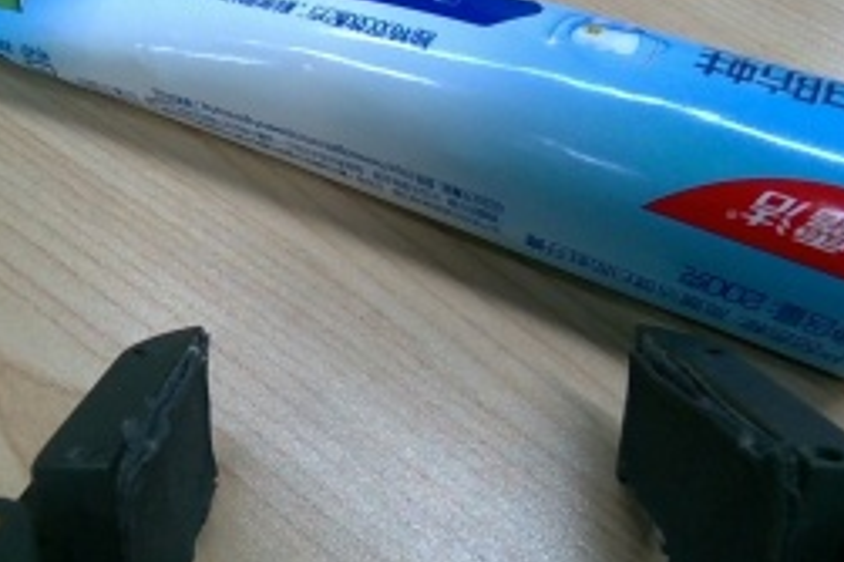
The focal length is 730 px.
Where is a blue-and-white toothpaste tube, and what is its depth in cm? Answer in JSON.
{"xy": [778, 200], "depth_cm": 9.3}
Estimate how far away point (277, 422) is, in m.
0.11
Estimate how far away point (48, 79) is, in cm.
15.2
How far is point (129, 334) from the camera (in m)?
0.12
